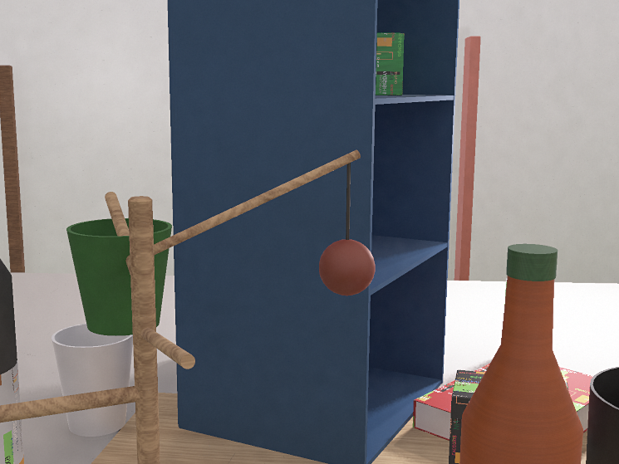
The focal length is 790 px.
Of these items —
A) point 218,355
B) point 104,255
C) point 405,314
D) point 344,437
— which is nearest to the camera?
point 104,255

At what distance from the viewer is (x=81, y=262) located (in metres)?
0.62

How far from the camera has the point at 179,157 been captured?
2.815 ft

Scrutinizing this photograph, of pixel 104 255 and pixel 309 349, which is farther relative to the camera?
pixel 309 349

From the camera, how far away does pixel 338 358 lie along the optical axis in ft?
2.66

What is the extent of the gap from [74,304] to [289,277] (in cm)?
73.5

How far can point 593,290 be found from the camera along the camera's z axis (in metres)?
1.56

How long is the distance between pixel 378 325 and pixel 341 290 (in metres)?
0.47

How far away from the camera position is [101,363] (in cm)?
87.5

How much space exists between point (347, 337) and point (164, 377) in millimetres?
378

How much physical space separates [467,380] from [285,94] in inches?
12.99

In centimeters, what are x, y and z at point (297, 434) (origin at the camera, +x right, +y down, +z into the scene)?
(-1.3, 21.9, 85.0)

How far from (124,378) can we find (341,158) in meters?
0.43

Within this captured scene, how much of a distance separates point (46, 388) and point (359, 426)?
45.6 centimetres

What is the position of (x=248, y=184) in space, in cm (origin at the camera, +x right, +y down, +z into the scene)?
(-6.4, -5.0, 82.5)

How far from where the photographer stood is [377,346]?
3.600ft

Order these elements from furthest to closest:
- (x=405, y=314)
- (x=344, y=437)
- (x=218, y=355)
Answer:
(x=405, y=314) > (x=218, y=355) > (x=344, y=437)

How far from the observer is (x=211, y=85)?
32.49 inches

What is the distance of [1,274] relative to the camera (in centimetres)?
66.6

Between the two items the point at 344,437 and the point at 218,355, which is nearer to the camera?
the point at 344,437

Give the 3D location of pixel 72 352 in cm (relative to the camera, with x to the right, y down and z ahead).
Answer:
(-26.1, 13.3, 86.8)

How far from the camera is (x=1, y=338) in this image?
665 millimetres
